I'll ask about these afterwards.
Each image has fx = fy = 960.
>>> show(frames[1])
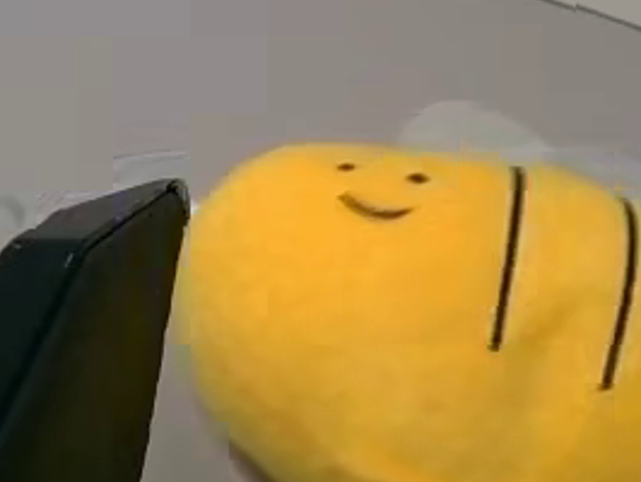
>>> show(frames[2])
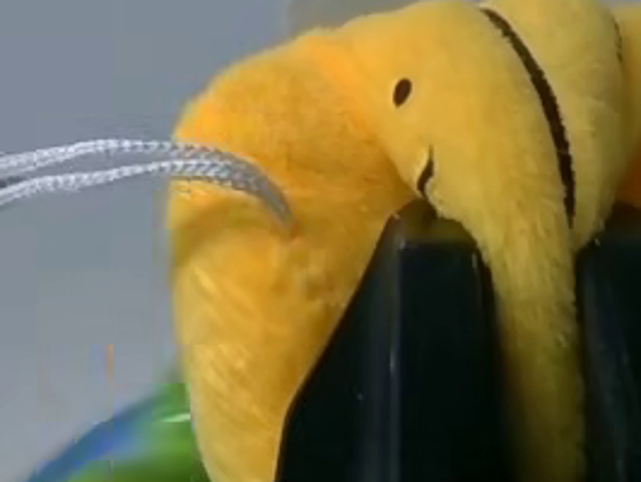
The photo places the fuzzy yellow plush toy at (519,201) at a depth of 8 centimetres.
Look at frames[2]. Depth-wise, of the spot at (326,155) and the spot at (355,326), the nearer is the spot at (355,326).
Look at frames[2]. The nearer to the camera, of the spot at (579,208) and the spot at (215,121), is the spot at (579,208).
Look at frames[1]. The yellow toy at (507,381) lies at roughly 14 centimetres from the camera.
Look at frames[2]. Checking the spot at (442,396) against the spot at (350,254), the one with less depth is the spot at (442,396).
